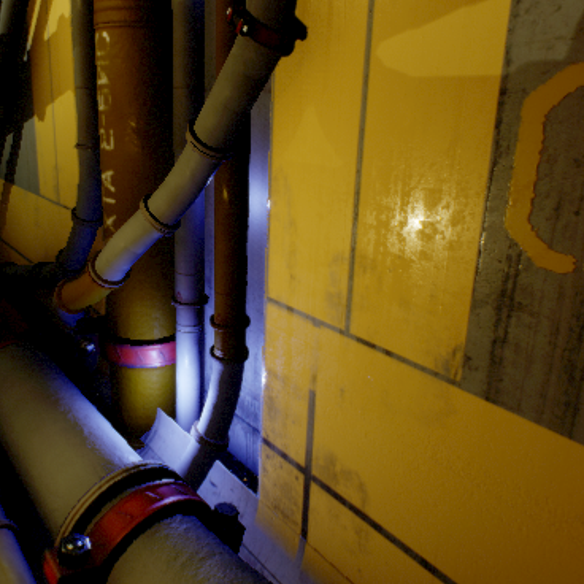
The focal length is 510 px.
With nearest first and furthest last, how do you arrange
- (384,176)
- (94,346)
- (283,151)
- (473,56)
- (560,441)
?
(473,56) → (560,441) → (384,176) → (283,151) → (94,346)

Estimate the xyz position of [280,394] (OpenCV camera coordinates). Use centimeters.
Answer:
(-10, 65, 351)

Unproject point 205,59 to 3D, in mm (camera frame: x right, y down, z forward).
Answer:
(-717, -1936, 3930)

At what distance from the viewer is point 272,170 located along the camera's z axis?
3.06m

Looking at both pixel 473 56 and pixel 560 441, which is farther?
pixel 560 441

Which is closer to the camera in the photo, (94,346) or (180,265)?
(180,265)

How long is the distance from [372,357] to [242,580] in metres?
1.29

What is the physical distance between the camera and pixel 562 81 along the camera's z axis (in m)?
1.91

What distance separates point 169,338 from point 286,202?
7.01 ft

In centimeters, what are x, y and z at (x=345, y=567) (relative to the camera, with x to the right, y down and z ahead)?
(29, 164, 345)

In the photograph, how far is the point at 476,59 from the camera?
2.08 meters

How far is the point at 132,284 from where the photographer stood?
14.3 ft

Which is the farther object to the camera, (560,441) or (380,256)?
(380,256)

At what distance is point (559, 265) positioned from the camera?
6.90 feet

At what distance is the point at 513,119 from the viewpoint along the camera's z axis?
6.75 ft

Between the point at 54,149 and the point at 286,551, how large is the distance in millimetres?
4657

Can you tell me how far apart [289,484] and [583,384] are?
2.10 meters

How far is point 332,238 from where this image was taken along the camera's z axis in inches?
113

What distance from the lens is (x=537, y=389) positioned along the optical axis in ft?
7.56

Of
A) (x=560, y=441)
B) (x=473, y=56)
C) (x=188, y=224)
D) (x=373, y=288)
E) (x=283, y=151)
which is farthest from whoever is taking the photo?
(x=188, y=224)

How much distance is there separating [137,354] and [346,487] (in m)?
2.16

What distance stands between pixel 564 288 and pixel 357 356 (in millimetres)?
1140

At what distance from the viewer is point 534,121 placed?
201 centimetres
